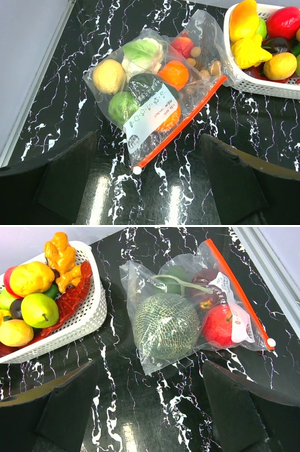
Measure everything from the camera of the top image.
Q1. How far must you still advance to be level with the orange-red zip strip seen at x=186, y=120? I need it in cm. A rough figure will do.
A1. 15

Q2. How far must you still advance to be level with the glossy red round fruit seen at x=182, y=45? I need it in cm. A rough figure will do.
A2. 31

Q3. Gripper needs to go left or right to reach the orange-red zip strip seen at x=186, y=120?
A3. right

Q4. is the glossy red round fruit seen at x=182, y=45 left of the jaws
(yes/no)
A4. no

